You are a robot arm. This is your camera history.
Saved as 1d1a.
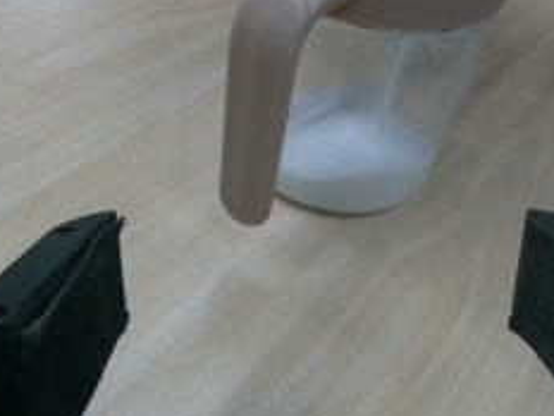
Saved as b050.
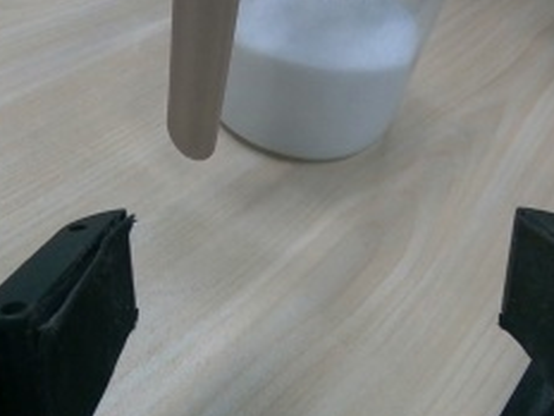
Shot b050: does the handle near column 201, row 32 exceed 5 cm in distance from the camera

Yes.

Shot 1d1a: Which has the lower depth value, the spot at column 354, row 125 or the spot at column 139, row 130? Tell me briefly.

The spot at column 354, row 125 is in front.

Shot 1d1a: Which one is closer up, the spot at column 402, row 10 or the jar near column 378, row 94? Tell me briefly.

The spot at column 402, row 10 is closer.

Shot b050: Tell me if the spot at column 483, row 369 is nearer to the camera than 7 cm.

No.

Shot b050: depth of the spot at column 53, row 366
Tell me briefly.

About 6.7 cm from the camera.

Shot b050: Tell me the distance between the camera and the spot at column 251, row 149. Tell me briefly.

It's about 19.6 cm away.

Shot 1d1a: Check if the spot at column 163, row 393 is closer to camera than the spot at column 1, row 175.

Yes.

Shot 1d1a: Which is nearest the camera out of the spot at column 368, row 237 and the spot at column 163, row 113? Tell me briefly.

The spot at column 368, row 237 is nearer the lens.

